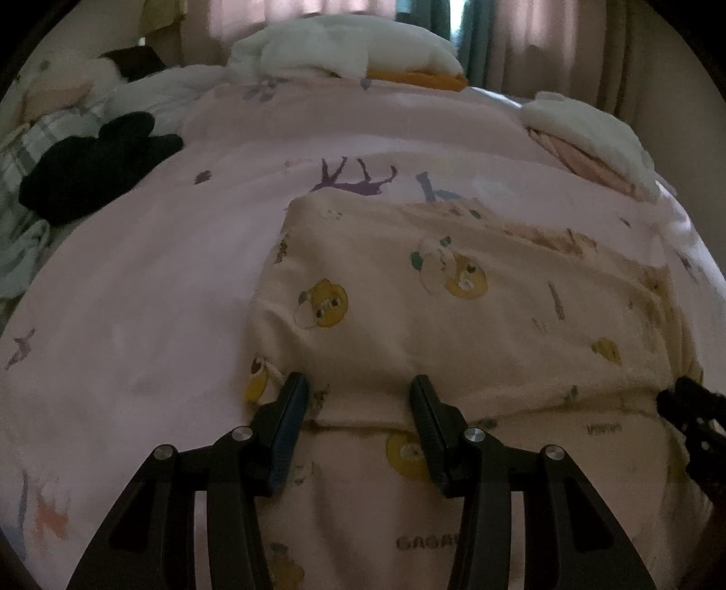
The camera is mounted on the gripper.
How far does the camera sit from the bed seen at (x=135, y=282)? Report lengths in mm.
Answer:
146 mm
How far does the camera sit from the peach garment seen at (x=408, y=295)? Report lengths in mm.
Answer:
139 mm
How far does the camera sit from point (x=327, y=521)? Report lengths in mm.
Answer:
79 mm
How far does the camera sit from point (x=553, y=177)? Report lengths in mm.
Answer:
292 mm
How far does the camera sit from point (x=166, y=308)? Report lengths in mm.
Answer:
133 mm
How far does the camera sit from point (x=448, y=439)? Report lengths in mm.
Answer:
76 mm
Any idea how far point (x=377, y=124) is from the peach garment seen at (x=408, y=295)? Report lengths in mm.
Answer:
372 mm
